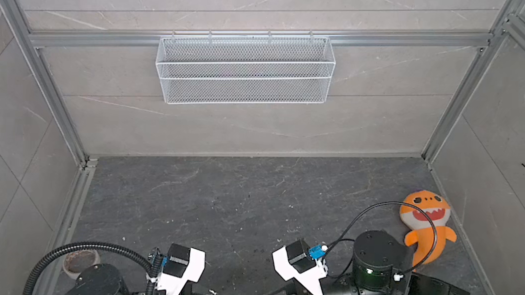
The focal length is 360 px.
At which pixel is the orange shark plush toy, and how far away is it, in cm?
(426, 213), 98.2 cm
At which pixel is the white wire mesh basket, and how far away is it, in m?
(187, 75), 0.952 m
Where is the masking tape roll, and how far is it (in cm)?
(76, 261), 98.2 cm
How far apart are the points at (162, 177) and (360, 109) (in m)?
0.66
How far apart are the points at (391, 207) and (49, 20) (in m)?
1.06
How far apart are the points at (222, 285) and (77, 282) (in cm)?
53.4
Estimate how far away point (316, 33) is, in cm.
92.2
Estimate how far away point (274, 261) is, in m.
0.47
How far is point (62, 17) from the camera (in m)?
0.90
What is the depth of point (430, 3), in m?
0.89
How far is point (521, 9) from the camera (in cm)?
86.1
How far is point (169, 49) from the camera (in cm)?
93.4
